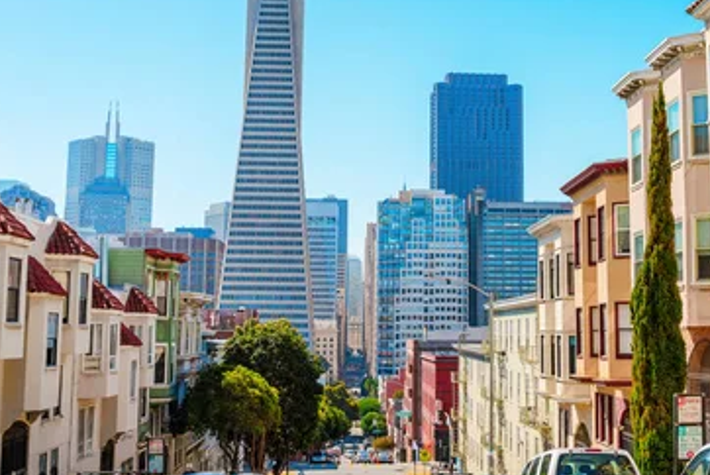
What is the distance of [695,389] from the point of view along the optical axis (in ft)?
92.4

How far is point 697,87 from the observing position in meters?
26.9

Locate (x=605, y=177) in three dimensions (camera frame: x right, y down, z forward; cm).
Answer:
(844, -202, 3458)

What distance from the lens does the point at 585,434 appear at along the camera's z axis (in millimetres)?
40106

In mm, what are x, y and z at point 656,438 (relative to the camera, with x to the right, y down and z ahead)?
(6912, 4616, 23629)

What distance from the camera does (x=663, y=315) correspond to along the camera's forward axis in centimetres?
2407

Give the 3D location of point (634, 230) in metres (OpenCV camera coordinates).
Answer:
(8.65, -0.21, 31.71)

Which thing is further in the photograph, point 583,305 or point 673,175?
point 583,305

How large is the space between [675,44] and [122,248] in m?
29.8

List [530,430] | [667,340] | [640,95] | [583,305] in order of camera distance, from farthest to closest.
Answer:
[530,430], [583,305], [640,95], [667,340]

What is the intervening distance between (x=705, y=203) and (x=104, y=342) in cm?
2296

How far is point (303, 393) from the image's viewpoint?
61.6 m

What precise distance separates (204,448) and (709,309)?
50.7m

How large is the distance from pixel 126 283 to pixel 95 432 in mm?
9852

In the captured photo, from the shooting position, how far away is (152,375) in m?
50.5

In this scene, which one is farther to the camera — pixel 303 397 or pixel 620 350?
pixel 303 397

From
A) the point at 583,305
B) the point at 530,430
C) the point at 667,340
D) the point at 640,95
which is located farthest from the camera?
the point at 530,430

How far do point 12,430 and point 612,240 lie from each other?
19639mm

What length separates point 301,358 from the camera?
61880 millimetres

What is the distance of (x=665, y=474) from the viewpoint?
939 inches

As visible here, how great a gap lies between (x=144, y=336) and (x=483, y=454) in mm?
29869

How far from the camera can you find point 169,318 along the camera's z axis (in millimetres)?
54526

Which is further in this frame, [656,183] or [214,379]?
[214,379]
